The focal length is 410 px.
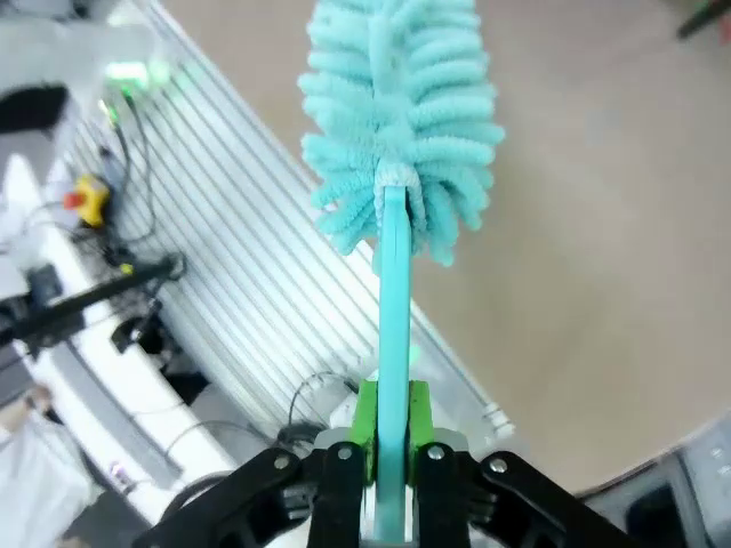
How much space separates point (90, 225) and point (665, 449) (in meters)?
1.065

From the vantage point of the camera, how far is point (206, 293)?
2.331 ft

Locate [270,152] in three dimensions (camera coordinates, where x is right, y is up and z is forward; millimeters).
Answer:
(-142, 196, 586)

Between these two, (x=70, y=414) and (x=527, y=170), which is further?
(x=70, y=414)

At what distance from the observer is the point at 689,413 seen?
1.184ft

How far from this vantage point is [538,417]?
42.6cm

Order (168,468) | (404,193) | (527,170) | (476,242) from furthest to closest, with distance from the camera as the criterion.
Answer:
(168,468) > (476,242) > (527,170) > (404,193)

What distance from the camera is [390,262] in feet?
0.400

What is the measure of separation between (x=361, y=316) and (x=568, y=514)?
1.783 feet

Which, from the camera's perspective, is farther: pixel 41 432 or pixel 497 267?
pixel 41 432

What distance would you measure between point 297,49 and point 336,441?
40.5 centimetres

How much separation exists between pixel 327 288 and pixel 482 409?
0.303m

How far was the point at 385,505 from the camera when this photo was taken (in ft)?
0.376

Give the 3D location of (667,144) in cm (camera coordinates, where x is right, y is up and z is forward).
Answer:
(28.4, 13.0, 29.6)

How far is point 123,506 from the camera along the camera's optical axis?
100.0cm

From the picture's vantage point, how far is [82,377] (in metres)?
0.774

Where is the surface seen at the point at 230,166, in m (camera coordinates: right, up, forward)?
(-0.214, 0.186, 0.613)

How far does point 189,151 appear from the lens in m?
0.629

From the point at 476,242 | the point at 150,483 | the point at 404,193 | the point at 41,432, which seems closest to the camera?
the point at 404,193

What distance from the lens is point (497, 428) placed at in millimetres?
599

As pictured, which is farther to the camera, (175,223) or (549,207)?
(175,223)

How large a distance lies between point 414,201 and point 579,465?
46.5 centimetres

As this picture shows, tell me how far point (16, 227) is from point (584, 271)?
108.0 cm
